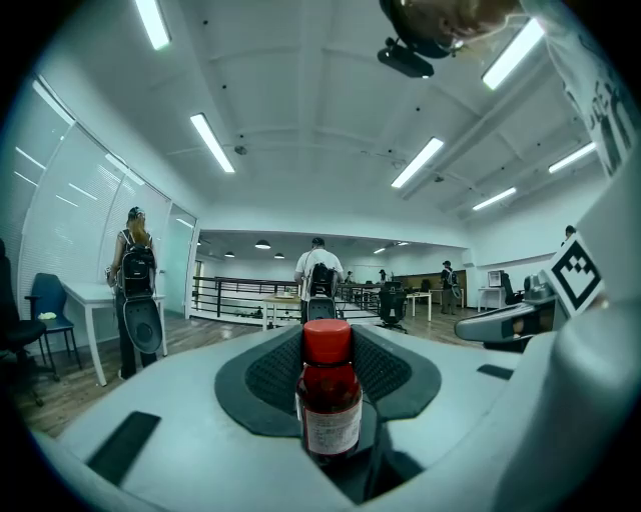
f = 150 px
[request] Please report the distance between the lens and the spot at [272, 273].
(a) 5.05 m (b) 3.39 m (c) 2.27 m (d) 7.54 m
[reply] a
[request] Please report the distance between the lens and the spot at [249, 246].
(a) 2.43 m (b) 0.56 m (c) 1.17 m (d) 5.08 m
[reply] d
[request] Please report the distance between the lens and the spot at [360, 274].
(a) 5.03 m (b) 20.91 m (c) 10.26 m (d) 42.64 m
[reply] a
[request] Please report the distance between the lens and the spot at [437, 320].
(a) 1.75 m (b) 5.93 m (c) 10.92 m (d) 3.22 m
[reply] d
